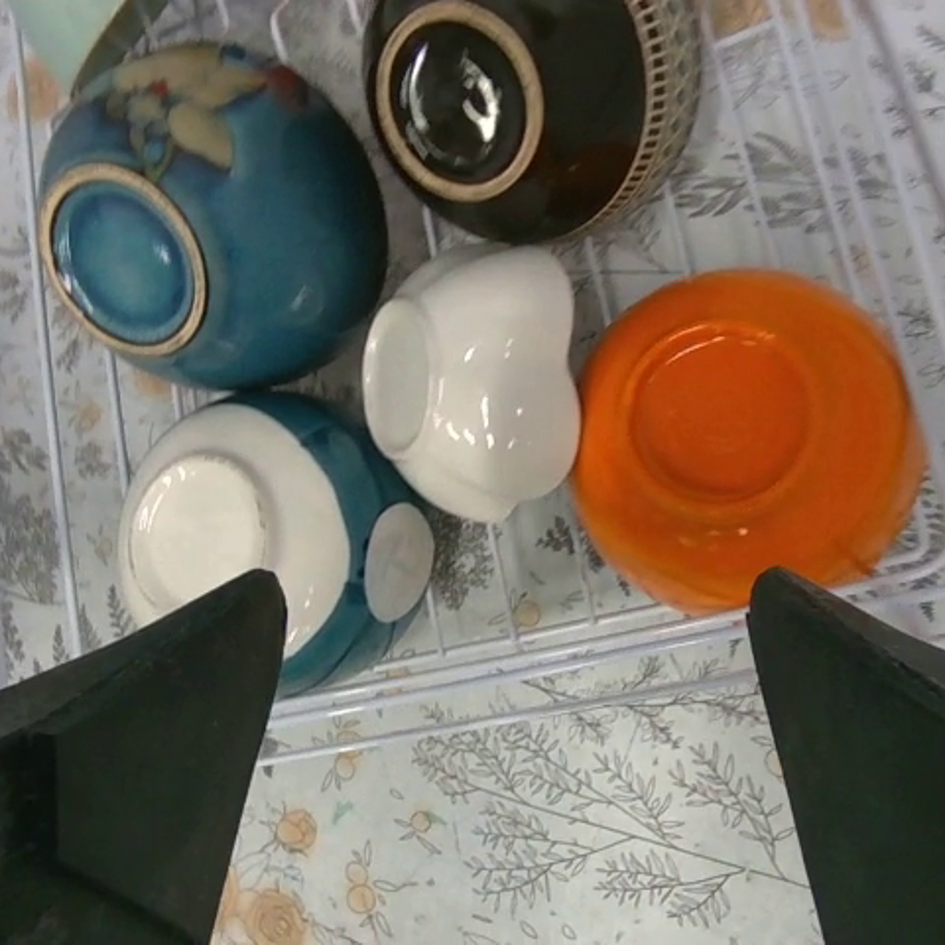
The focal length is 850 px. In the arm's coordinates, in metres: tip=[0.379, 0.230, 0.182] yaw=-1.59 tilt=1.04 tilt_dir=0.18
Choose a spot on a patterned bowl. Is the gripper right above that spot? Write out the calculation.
Patterned bowl: at (213, 211)
Going straight down, the gripper lands at: (651, 591)
Error right in the image ≈ -0.115 m
Error up in the image ≈ 0.114 m
Image right, in the arm's axes = (cos(yaw), sin(yaw)) = (cos(-1.59), sin(-1.59)) = (-0.019, -1.000)
Image up, in the arm's axes = (-sin(yaw), cos(yaw)) = (1.000, -0.019)
Move = error right * image right + error up * image up = -0.115 * (-0.019, -1.000) + 0.114 * (1.000, -0.019) = (0.116, 0.113) m
New position = tip + move = (0.379, 0.230) + (0.116, 0.113) = (0.495, 0.343) m
Distance to move = sqrt(0.116^2 + 0.113^2) = 0.162 m
Lined up (within 0.02 m)? 0.162 >= 0.02, so no
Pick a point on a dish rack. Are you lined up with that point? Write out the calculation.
Dish rack: at (804, 191)
Going straight down, the gripper lands at: (651, 591)
Error right in the image ≈ 0.051 m
Error up in the image ≈ 0.147 m
Image right, in the arm's axes = (cos(yaw), sin(yaw)) = (cos(-1.59), sin(-1.59)) = (-0.019, -1.000)
Image up, in the arm's axes = (-sin(yaw), cos(yaw)) = (1.000, -0.019)
Move = error right * image right + error up * image up = 0.051 * (-0.019, -1.000) + 0.147 * (1.000, -0.019) = (0.146, -0.054) m
New position = tip + move = (0.379, 0.230) + (0.146, -0.054) = (0.525, 0.176) m
Distance to move = sqrt(0.146^2 + (-0.054)^2) = 0.156 m
Lined up (within 0.02 m)? 0.156 >= 0.02, so no
